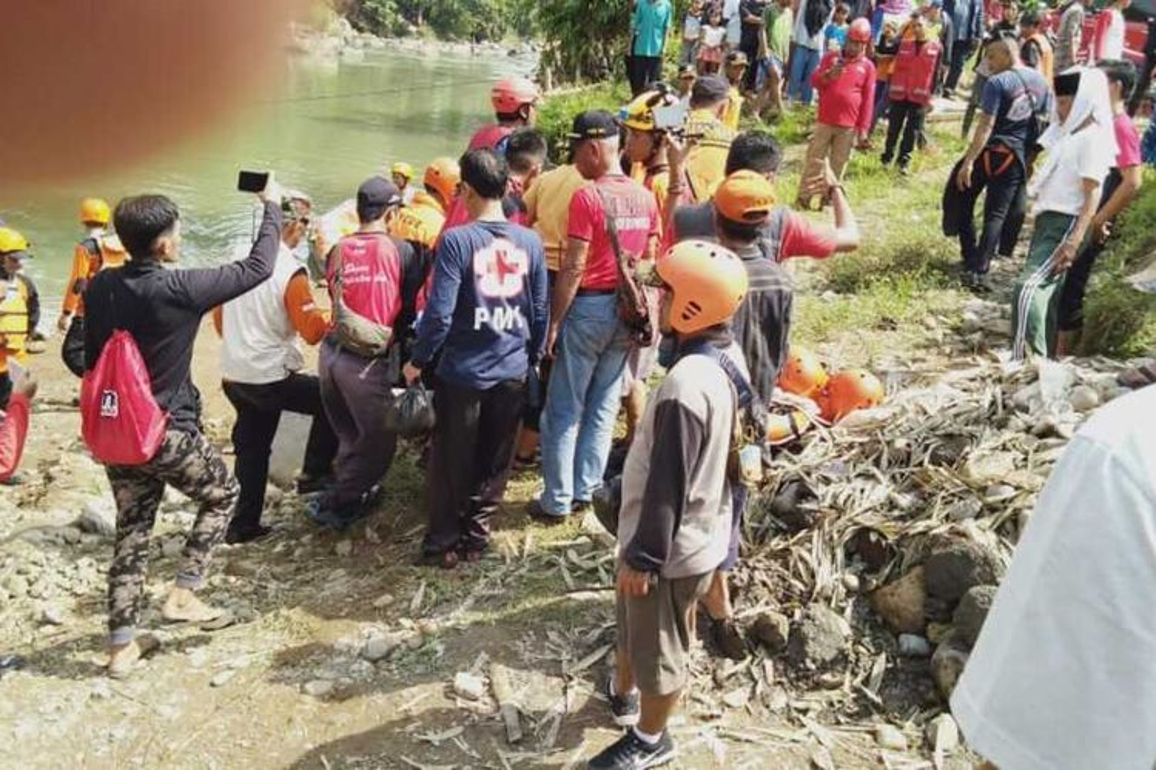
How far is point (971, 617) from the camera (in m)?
3.578
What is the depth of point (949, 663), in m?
3.580
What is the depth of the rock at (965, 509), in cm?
399.5
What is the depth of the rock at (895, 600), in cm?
388.9
